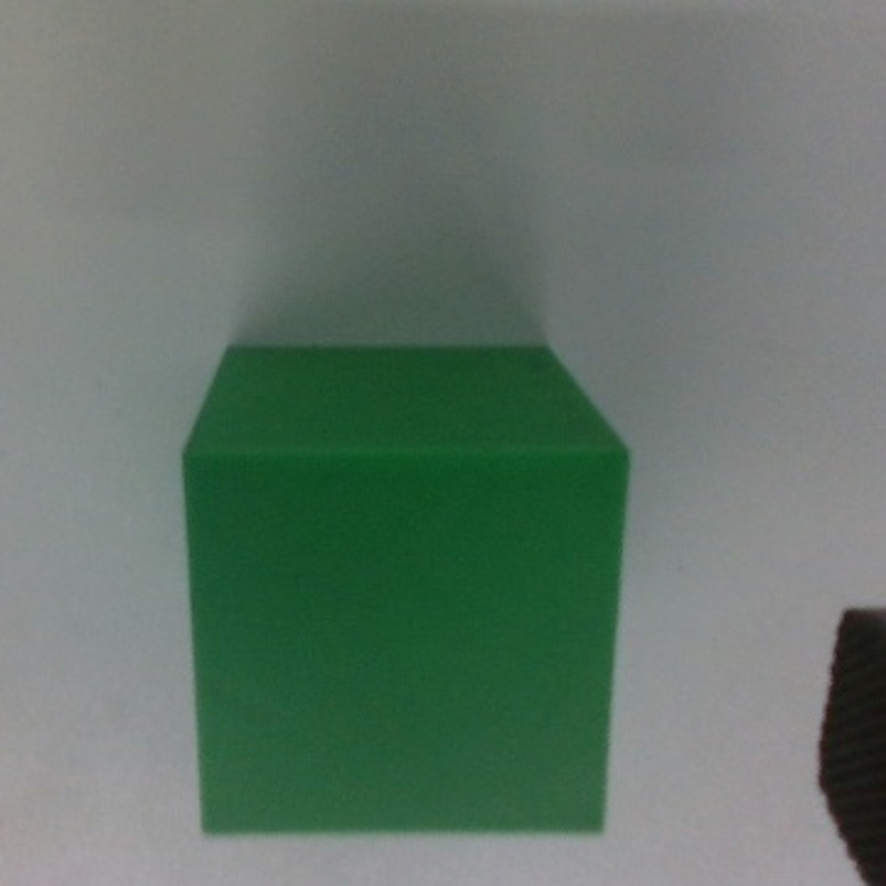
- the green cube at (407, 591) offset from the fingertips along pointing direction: 16 mm.
